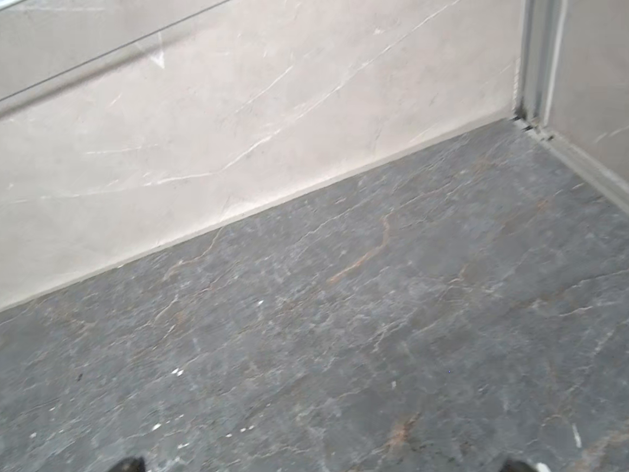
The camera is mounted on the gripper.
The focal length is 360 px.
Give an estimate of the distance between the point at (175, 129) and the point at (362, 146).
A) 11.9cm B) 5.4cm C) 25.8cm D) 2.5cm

C

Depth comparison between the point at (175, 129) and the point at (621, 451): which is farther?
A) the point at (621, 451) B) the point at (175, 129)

B

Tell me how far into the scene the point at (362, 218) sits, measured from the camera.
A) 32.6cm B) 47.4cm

B

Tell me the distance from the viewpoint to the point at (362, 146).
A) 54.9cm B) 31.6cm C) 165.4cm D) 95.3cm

A

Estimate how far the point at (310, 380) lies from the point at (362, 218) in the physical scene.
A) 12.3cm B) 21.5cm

B

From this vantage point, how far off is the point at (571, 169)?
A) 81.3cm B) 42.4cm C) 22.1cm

B

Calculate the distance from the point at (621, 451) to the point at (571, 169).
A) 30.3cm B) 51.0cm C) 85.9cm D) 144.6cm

A

